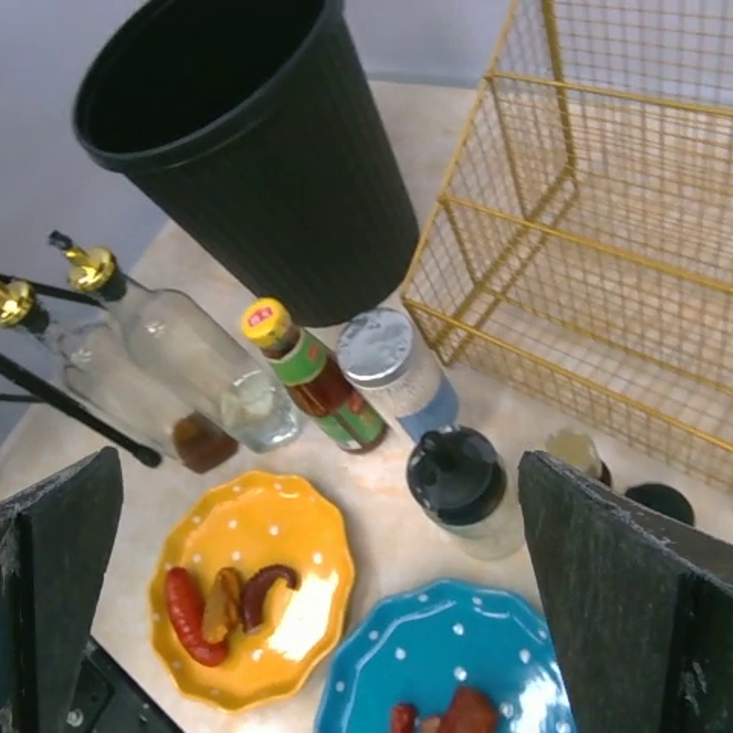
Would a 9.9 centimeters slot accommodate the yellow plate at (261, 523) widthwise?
no
